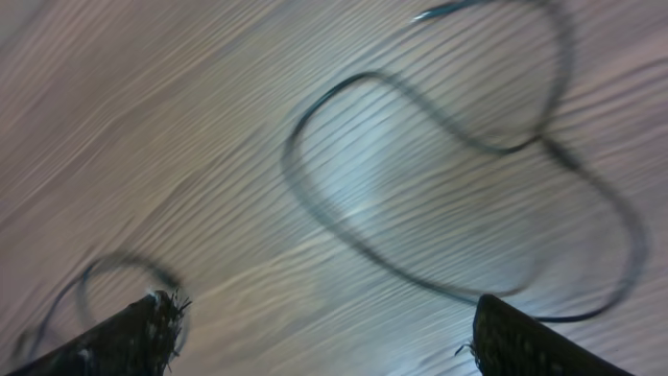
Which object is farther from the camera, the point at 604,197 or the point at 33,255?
the point at 33,255

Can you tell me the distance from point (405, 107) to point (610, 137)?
170 mm

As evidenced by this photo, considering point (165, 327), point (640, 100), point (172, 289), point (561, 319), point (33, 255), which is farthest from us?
point (33, 255)

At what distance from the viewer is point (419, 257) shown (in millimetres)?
327

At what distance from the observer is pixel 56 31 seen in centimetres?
38.4

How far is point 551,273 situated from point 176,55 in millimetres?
424

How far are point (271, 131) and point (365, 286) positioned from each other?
184 mm

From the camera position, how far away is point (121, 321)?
74 millimetres

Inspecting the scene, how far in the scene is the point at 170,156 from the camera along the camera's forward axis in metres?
0.372

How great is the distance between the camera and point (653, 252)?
0.282 m

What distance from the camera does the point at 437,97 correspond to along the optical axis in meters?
0.305

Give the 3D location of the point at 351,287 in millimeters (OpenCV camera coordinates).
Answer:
(21, 103, 346)

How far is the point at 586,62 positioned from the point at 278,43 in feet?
0.885

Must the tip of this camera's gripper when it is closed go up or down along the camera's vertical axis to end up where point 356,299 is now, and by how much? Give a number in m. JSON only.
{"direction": "down", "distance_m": 0.080}

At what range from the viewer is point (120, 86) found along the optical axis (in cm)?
37.5

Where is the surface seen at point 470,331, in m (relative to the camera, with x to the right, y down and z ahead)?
(0.135, 0.140, 0.325)

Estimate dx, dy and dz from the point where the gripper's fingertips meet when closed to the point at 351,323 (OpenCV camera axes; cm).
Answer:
(2.1, 10.7, 25.7)

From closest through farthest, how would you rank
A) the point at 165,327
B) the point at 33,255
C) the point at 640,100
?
the point at 165,327 → the point at 640,100 → the point at 33,255

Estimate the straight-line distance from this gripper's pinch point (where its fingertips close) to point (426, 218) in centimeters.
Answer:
24.3

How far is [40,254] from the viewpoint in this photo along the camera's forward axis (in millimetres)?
433

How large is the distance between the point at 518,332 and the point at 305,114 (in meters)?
0.287

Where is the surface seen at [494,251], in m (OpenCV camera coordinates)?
(0.151, 0.060, 0.311)

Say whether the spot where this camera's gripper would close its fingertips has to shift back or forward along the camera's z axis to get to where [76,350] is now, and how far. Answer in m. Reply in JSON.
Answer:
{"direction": "back", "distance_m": 0.032}

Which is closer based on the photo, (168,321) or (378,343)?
(168,321)

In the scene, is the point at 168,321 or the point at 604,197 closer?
the point at 168,321

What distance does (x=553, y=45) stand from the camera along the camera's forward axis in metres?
0.279

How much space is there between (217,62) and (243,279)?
0.761 feet
